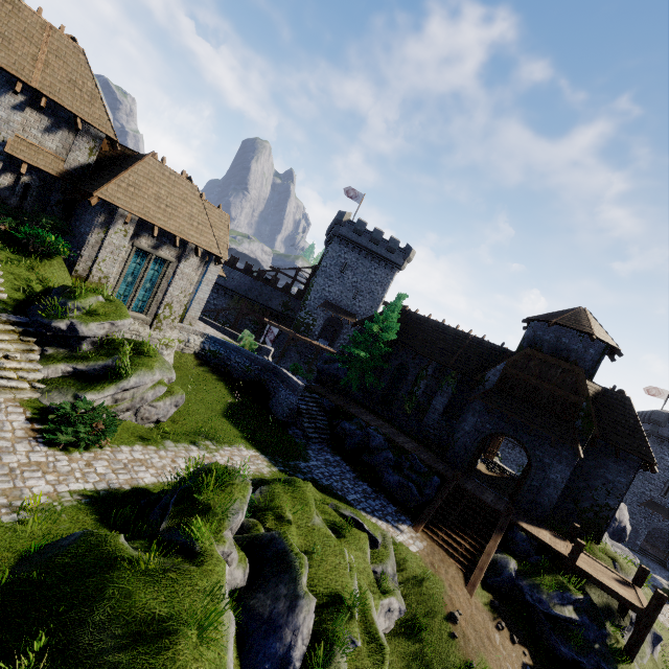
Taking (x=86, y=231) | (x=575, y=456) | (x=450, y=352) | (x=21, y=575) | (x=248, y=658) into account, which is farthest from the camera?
(x=450, y=352)

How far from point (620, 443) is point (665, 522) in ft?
115

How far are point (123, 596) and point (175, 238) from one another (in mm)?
16870

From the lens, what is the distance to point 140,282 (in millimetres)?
18250

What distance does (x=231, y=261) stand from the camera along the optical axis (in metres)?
45.2

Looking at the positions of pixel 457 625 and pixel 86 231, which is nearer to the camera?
pixel 457 625

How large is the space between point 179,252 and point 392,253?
104 feet

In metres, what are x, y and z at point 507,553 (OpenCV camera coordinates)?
(8.46, 10.71, 16.36)

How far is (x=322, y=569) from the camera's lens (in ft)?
33.4

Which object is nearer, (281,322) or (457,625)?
(457,625)

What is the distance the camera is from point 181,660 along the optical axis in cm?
498

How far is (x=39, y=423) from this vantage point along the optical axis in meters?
10.1

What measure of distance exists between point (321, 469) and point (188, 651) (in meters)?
12.9

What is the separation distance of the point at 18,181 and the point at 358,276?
35.1 metres

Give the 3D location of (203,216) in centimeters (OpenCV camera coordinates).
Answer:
(-788, -706, 2009)

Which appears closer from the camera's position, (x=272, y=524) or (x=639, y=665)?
(x=272, y=524)

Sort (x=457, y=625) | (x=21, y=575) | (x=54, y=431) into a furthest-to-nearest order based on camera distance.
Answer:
(x=457, y=625) > (x=54, y=431) > (x=21, y=575)

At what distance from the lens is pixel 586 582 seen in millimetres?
17344

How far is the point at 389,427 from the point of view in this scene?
24.5m

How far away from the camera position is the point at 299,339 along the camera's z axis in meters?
42.7

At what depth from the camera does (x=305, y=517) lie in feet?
38.3

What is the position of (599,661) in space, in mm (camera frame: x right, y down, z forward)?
(10862, 13390, 13711)

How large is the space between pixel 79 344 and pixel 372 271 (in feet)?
124
